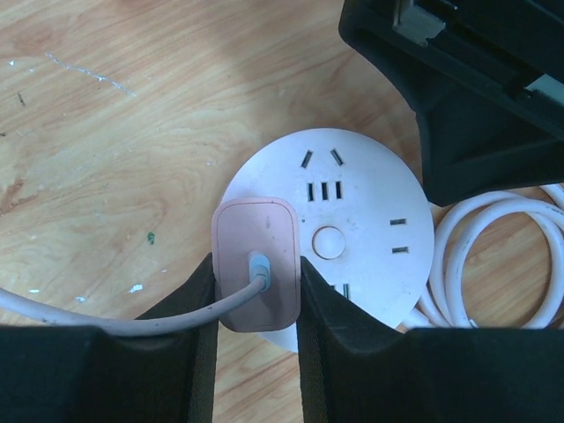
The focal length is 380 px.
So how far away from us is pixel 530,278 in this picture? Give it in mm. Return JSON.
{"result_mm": 219}
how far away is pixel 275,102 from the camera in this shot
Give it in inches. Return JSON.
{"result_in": 7.6}
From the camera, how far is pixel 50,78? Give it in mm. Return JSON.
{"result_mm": 173}
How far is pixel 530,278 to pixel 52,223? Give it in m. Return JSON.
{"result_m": 0.254}
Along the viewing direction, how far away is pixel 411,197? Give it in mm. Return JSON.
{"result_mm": 174}
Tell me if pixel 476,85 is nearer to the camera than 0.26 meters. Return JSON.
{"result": true}
